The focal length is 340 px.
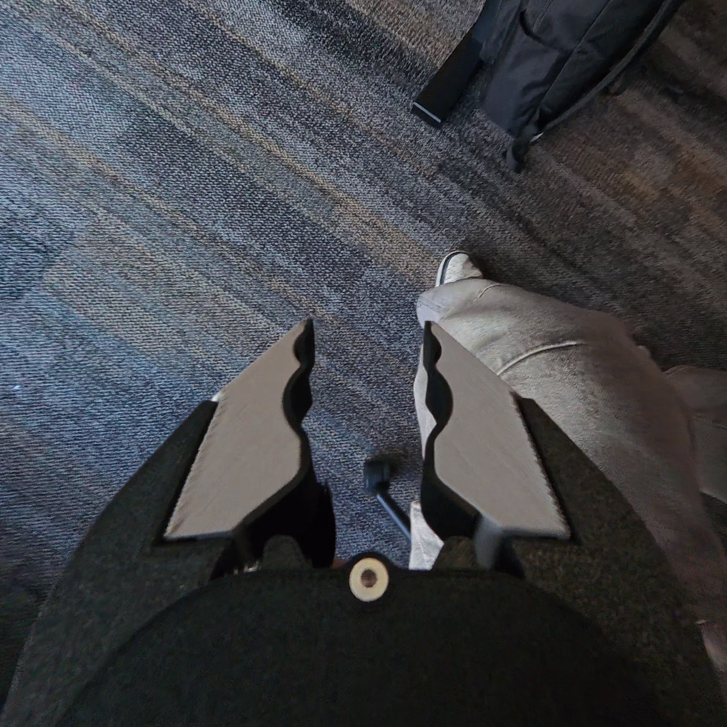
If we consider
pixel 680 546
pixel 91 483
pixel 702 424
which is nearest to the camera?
pixel 680 546

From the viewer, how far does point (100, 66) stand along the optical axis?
732 millimetres

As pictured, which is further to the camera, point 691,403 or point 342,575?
point 691,403

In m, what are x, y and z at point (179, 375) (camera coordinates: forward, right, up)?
(0.691, -0.364, -0.023)

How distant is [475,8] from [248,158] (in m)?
0.712

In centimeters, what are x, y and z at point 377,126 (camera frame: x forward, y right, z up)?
(78.9, 3.2, 55.3)

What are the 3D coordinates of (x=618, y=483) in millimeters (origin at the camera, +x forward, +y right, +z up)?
(170, 128, -60)

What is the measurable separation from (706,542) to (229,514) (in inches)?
8.76

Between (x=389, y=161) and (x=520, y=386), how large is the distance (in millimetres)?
737

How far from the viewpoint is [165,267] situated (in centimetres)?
70.8

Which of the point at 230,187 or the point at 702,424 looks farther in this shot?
the point at 230,187

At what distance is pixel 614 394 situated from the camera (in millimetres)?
206

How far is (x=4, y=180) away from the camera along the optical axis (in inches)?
27.15

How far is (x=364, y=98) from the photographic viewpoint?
2.598ft

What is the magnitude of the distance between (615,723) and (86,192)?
0.970 m

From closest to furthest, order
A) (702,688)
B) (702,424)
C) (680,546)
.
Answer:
(702,688), (680,546), (702,424)

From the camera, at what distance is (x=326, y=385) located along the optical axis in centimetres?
72.4

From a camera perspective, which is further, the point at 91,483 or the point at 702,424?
the point at 91,483

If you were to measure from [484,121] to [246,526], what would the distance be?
3.382 feet

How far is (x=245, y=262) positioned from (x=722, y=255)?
1190 millimetres

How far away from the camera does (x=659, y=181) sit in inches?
33.83

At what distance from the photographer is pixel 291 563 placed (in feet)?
0.186

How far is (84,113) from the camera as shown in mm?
719
